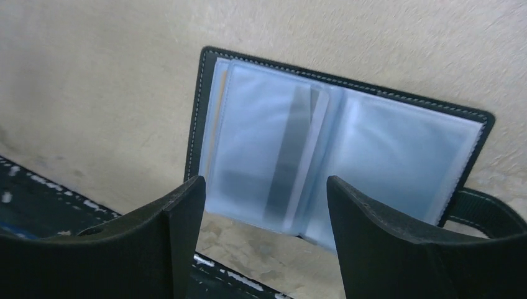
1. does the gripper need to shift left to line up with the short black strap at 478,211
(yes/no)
No.
